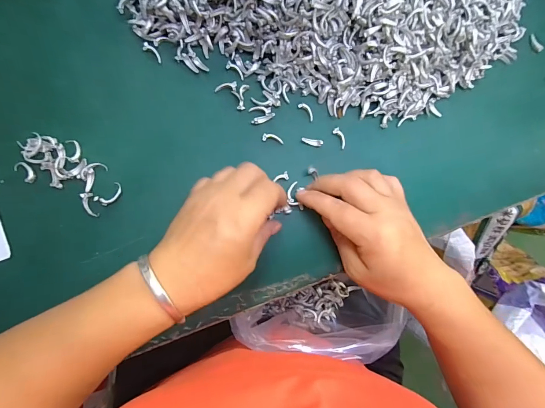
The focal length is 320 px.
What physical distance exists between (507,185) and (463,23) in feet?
0.539

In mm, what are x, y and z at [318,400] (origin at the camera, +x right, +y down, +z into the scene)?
(29, 125, 200)

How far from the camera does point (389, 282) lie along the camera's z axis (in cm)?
24.8

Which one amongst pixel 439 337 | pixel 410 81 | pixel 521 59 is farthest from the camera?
pixel 521 59

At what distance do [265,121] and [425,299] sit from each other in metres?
0.204

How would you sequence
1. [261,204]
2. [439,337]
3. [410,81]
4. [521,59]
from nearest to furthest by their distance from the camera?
1. [261,204]
2. [439,337]
3. [410,81]
4. [521,59]

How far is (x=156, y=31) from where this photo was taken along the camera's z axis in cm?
29.0

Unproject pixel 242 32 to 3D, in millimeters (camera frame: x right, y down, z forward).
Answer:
(-27, -158, 290)

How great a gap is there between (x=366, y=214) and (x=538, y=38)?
29.4 centimetres

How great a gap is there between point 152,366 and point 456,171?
1.317ft

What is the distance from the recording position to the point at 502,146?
0.329 m

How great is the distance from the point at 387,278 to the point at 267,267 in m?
0.104

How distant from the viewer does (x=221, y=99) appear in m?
0.297

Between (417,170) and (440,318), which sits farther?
(417,170)

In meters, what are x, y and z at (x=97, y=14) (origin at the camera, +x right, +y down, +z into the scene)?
(-0.159, -0.173, 0.288)

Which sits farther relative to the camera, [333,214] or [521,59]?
[521,59]

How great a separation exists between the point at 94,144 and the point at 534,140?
1.449ft

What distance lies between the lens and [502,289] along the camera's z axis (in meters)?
0.576

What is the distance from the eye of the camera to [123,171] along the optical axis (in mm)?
282

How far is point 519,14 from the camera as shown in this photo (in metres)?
0.333

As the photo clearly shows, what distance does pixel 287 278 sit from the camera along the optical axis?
0.292 metres

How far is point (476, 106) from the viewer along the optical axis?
1.077 feet

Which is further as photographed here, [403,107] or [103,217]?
[403,107]
